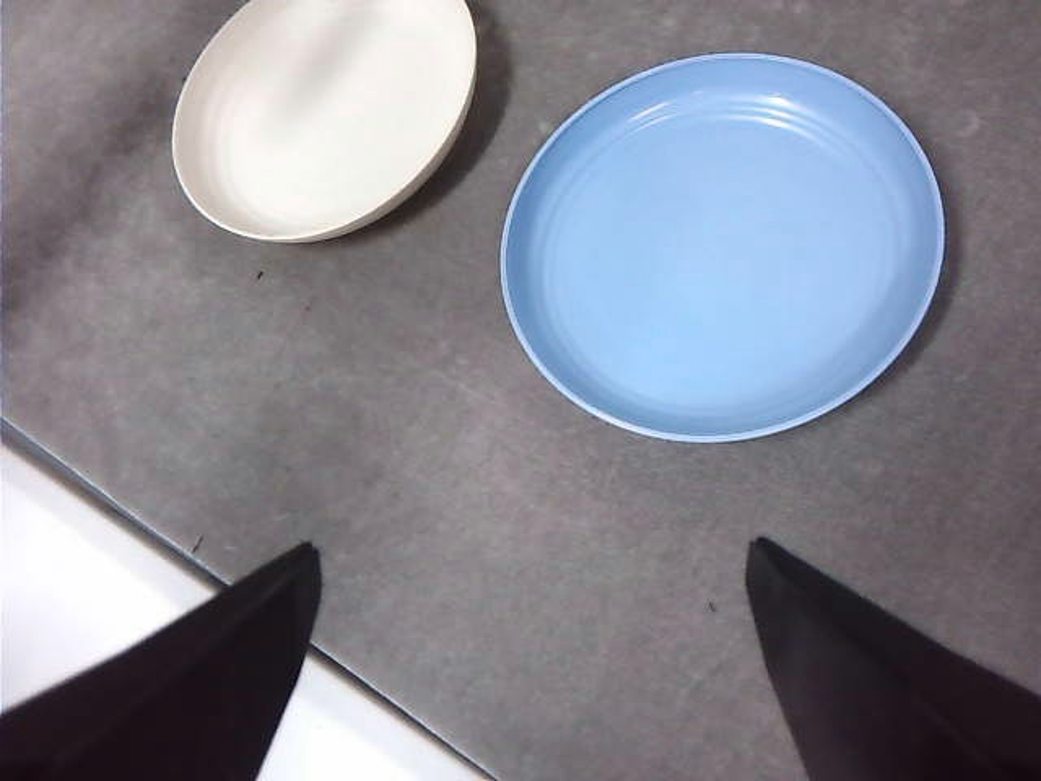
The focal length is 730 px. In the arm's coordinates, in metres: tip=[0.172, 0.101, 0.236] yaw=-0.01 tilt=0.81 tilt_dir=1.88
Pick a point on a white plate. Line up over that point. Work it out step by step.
White plate: at (319, 106)
Going straight down, the gripper lands at: (688, 641)
Error right in the picture ≈ -0.202 m
Error up in the picture ≈ 0.315 m
Picture right, in the arm's axes = (cos(yaw), sin(yaw)) = (cos(-0.01), sin(-0.01)) = (1.000, -0.010)
Picture up, in the arm's axes = (-sin(yaw), cos(yaw)) = (0.010, 1.000)
Move = error right * picture right + error up * picture up = -0.202 * (1.000, -0.010) + 0.315 * (0.010, 1.000) = (-0.199, 0.317) m
Goal = tip + move = (0.172, 0.101) + (-0.199, 0.317) = (-0.027, 0.418) m
Distance to move = sqrt((-0.199)^2 + 0.317^2) = 0.374 m
Already lined up (within 0.02 m)? 0.374 >= 0.02, so no
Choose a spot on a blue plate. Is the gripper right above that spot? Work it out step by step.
Blue plate: at (724, 231)
Going straight down, the gripper lands at: (688, 641)
Error right in the picture ≈ 0.032 m
Error up in the picture ≈ 0.191 m
Picture right, in the arm's axes = (cos(yaw), sin(yaw)) = (cos(-0.01), sin(-0.01)) = (1.000, -0.010)
Picture up, in the arm's axes = (-sin(yaw), cos(yaw)) = (0.010, 1.000)
Move = error right * picture right + error up * picture up = 0.032 * (1.000, -0.010) + 0.191 * (0.010, 1.000) = (0.034, 0.191) m
Goal = tip + move = (0.172, 0.101) + (0.034, 0.191) = (0.206, 0.292) m
Distance to move = sqrt(0.034^2 + 0.191^2) = 0.194 m
Lined up (within 0.02 m)? 0.194 >= 0.02, so no
